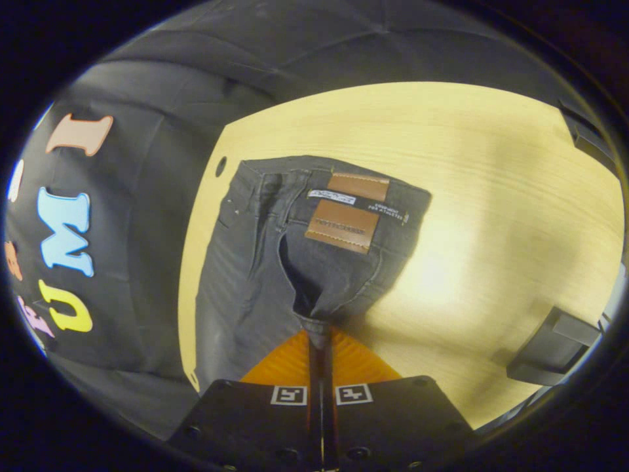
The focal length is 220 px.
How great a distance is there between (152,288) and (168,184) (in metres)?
0.463

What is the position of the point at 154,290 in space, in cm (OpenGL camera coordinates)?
(-64.5, -22.7, -66.6)

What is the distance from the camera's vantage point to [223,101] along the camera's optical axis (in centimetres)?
57.4

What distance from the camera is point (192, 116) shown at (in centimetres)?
53.6

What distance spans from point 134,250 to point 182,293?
0.262 metres

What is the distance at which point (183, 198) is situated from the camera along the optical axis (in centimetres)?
65.1

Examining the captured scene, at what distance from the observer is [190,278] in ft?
1.744

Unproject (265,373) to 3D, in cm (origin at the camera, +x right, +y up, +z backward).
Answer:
(-2.4, -7.5, -8.2)

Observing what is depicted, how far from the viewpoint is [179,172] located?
603 millimetres

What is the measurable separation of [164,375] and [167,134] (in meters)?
1.412

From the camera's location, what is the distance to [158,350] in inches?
28.53

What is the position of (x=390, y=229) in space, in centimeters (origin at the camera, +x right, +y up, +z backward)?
(5.5, 0.7, -15.0)

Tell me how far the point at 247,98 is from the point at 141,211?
593mm

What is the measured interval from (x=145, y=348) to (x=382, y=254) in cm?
119.1

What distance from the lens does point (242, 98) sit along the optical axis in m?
0.611

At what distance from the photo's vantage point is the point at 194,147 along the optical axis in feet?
1.975

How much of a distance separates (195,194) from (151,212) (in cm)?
17.8

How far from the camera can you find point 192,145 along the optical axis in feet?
1.954
